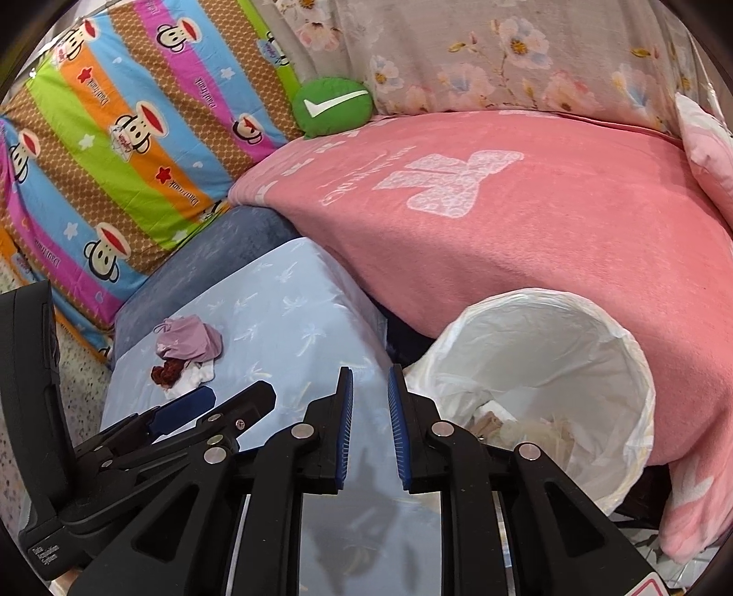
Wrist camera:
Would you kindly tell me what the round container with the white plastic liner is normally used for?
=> Collecting rubbish.
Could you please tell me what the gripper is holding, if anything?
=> Nothing; its jaws are open and empty.
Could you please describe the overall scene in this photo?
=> The photo shows a cosy furnished area with a pink blanket spread over a large piece of furniture and a light blue cloth covering a surface beside it. Colourful striped fabric with cartoon monkey faces and a floral fabric hang behind, and a green cushion with a white tick mark sits in the corner. A black two-jawed gripper reaches in from the bottom, near a white-lined bin and a small pile of crumpled cloths.
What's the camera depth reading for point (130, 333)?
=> roughly 61.4 cm
